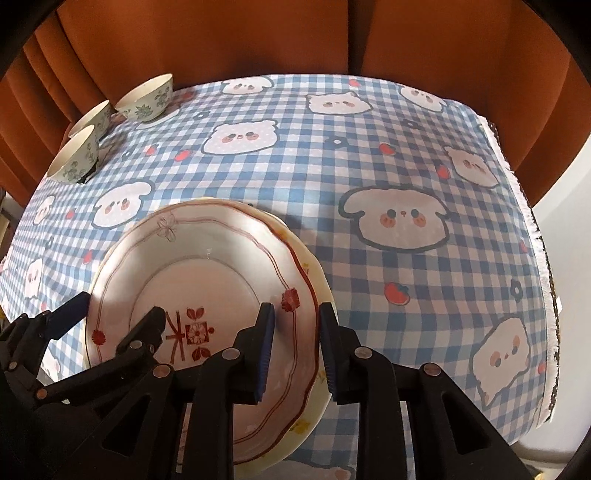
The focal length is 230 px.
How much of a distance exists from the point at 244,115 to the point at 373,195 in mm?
227

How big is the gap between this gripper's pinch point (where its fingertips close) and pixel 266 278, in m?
0.03

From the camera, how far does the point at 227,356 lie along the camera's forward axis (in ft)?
0.25

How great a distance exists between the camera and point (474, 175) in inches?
9.02

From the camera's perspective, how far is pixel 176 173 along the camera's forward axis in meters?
0.24

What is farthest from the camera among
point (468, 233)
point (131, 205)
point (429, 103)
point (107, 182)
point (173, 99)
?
point (173, 99)

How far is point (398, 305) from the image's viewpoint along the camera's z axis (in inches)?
6.44

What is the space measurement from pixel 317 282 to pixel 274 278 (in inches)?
1.00

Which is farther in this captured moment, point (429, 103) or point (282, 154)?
point (429, 103)

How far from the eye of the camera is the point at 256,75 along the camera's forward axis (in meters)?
0.35

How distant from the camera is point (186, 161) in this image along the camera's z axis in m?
0.25

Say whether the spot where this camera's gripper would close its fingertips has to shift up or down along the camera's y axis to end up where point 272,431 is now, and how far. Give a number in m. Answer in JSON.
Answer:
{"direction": "down", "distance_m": 0.055}

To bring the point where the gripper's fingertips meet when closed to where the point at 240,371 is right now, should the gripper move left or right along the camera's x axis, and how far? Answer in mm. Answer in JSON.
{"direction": "left", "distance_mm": 21}

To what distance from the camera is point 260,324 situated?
0.337 ft

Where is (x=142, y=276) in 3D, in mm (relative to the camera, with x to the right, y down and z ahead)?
(-119, 18, 149)

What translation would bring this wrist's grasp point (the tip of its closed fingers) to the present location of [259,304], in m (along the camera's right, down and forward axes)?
(-0.023, -0.004, 0.012)

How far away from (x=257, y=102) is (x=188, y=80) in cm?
21.9

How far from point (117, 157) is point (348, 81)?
432mm

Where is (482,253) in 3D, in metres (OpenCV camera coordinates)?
(0.203, 0.000, 0.182)

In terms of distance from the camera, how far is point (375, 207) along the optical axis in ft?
0.68

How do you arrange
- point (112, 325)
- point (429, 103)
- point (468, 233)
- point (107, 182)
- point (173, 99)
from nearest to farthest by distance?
point (112, 325) < point (468, 233) < point (107, 182) < point (429, 103) < point (173, 99)

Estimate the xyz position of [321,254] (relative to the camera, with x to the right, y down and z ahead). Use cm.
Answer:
(2.3, 0.1, 18.9)

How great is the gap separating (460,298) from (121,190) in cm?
42.0

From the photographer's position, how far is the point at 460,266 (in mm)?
178

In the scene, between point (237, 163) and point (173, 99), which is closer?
point (237, 163)

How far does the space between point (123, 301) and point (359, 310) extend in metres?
0.18
